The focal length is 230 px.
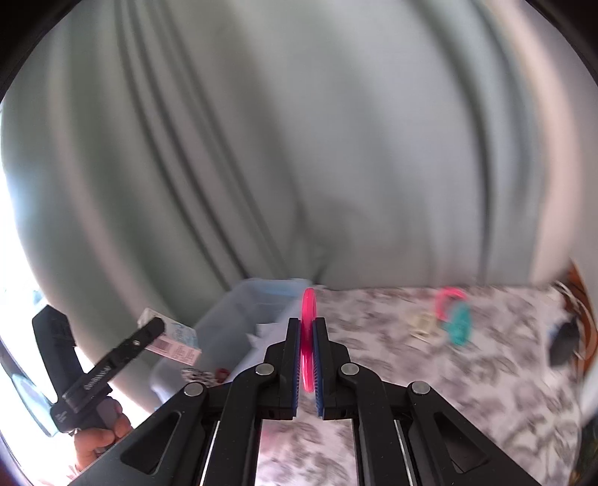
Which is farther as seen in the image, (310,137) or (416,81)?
(310,137)

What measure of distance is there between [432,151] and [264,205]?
0.37m

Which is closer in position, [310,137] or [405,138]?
[405,138]

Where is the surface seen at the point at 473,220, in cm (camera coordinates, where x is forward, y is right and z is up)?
(29.7, 28.2, 6.9)

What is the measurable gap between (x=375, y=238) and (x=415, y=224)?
0.09m

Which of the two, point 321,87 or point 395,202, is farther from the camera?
point 395,202

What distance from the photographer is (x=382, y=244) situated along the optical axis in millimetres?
451

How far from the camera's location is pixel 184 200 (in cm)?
41.9

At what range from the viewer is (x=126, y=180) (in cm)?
32.3

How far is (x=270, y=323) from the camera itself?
19.71 inches

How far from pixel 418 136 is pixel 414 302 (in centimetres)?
33.3

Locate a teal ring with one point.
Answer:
(453, 314)

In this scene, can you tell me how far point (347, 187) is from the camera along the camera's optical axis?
40.6 centimetres

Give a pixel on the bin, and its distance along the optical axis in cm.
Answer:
[239,317], 47.3 cm

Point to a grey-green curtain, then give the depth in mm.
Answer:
(299, 149), 398 mm

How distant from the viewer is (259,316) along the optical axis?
50.5cm

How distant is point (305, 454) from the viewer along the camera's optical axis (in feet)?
0.84

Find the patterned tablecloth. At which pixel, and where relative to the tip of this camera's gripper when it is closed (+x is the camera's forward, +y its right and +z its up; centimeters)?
(411,374), offset (18.4, 17.8, -14.8)

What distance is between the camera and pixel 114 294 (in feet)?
0.98

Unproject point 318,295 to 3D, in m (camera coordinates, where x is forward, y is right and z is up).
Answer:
(0.619, 0.044, -0.092)

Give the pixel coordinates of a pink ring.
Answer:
[308, 306]

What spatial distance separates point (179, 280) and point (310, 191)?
1.074ft

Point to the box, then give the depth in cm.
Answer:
(172, 342), 21.4 cm
